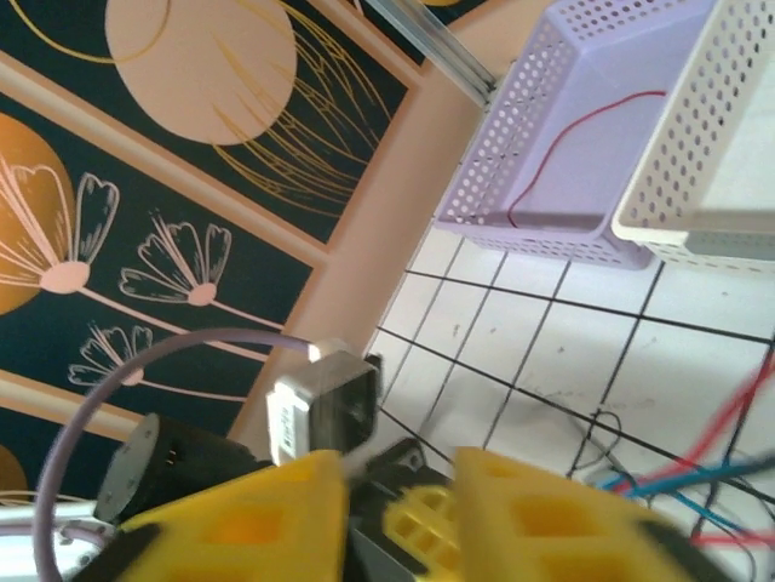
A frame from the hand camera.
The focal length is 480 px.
Q1. What is the current distance between the fingertips and the white basket at (x=698, y=200)? [m] Digits only.
A1. 0.432

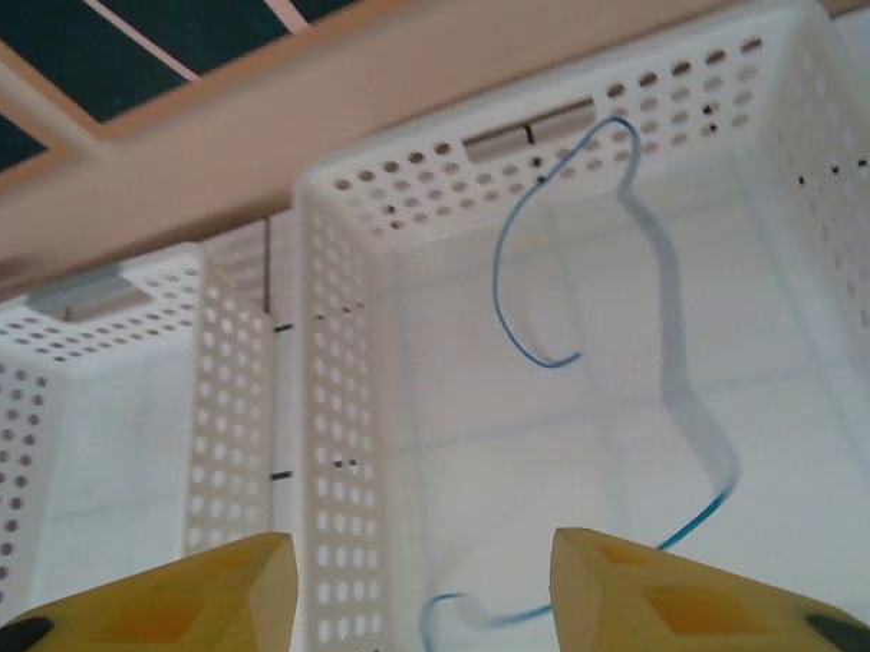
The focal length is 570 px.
Q2. What is the current distance between the fingertips and the white basket at (x=112, y=422)? [m] Digits only.
A2. 0.380

